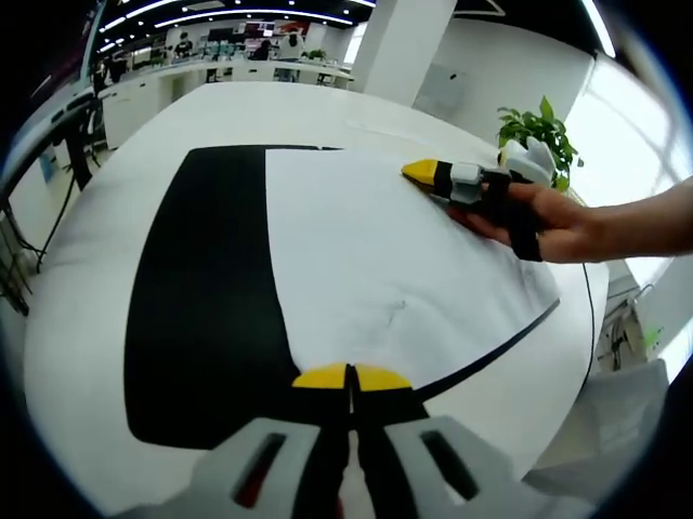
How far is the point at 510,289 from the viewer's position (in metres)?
0.198

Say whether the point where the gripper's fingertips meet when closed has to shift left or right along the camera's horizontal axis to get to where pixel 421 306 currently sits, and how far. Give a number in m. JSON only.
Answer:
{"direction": "right", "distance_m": 0.050}

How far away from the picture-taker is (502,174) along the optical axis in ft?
0.606

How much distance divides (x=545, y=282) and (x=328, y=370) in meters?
0.315

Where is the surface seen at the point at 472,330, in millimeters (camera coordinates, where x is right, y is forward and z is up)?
(97, 154, -56)

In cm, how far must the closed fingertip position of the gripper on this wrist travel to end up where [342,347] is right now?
1.5

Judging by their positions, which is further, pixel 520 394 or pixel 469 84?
pixel 469 84

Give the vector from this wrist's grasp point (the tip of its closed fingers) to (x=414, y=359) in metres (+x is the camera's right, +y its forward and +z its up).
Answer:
(0.038, 0.016, -0.006)

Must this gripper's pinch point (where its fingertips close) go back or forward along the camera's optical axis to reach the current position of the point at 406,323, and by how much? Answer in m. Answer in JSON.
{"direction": "forward", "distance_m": 0.032}

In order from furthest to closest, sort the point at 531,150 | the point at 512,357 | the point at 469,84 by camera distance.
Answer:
1. the point at 469,84
2. the point at 531,150
3. the point at 512,357

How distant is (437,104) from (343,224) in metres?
3.485

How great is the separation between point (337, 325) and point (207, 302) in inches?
3.33

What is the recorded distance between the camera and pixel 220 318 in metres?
0.120

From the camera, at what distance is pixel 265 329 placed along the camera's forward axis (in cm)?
12.5

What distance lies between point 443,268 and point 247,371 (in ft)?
0.564

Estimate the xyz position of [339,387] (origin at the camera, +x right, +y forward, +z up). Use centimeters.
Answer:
(-0.4, 8.7, -5.6)

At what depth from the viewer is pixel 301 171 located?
240 mm

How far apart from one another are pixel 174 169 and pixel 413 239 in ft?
0.918

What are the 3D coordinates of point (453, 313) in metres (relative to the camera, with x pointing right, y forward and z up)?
(0.081, 0.161, -0.042)

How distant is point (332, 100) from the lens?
578mm

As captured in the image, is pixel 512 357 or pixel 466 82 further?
pixel 466 82

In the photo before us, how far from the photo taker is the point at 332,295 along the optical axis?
0.490 feet

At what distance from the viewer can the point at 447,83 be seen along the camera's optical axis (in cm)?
228.3

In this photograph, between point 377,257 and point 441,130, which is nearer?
point 377,257

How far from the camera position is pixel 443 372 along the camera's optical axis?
0.424ft

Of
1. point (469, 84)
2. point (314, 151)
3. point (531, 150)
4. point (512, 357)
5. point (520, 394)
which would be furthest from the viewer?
point (469, 84)

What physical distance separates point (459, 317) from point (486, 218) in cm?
11.9
